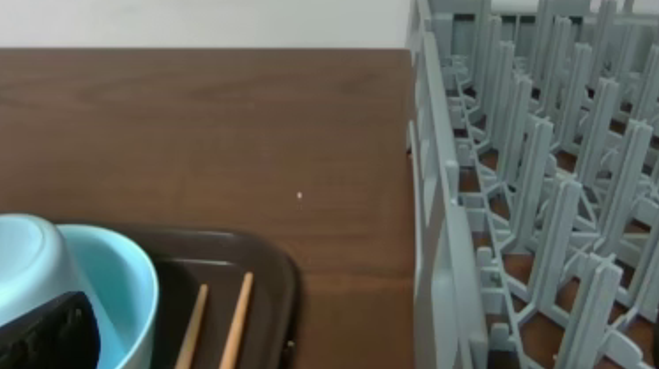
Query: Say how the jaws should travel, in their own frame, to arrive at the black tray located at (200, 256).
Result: left 9.7 centimetres, down 13.8 centimetres, forward 20.5 centimetres
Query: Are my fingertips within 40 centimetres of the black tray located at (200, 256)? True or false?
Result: true
